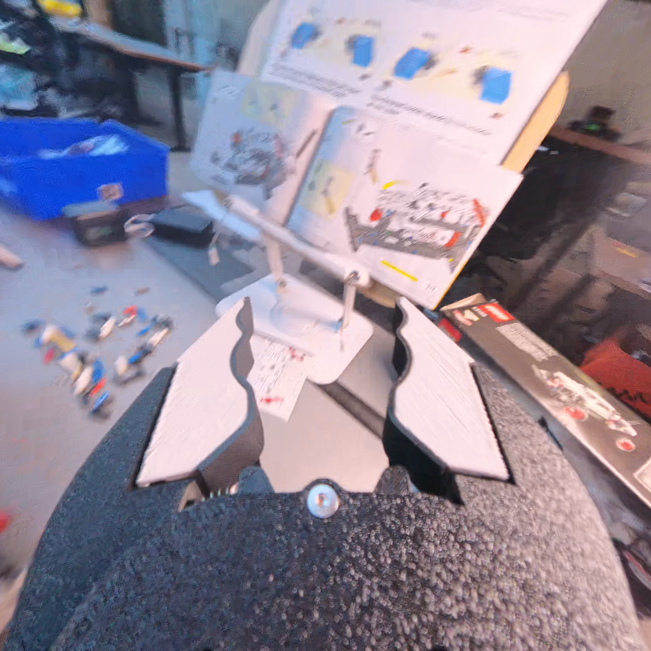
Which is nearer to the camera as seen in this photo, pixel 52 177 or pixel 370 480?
pixel 370 480

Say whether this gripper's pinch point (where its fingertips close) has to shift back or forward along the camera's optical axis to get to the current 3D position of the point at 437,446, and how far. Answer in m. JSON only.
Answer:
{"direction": "back", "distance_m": 0.087}

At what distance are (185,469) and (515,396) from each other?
11.04 inches

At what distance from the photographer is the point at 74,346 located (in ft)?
1.100

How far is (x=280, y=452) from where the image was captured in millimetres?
297

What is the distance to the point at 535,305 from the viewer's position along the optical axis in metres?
1.877

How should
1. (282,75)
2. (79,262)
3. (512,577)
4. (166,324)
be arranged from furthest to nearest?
(79,262) > (166,324) > (282,75) > (512,577)

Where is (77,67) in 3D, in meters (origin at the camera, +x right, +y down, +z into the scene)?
(-2.219, -2.307, 2.443)

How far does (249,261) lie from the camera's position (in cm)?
54.7

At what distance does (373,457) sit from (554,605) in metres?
0.295

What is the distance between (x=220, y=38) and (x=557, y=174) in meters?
5.571

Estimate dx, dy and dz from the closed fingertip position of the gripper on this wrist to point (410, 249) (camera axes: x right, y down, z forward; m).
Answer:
(0.081, -0.058, 0.109)

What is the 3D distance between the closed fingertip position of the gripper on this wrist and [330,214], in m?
0.160

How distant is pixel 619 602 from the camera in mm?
43

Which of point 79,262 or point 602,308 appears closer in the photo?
point 79,262

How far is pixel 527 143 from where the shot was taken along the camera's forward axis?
0.221 m

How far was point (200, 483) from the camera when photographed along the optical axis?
0.061 meters

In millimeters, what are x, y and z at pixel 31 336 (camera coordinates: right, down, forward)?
(-358, 13, 332)

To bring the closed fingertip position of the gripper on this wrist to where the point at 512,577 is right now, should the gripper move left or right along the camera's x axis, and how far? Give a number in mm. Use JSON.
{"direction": "right", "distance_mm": 29}

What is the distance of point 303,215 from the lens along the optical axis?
0.294 m

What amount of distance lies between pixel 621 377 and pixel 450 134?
2019 millimetres

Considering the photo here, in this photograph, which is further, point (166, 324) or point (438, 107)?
point (166, 324)

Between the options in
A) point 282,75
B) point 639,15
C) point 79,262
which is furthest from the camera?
point 639,15

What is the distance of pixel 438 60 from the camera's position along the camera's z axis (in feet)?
0.789

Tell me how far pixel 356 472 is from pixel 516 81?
1.258ft

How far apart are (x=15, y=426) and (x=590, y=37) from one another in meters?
3.286

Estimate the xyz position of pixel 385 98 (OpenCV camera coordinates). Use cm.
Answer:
(5.7, -21.6, 26.0)
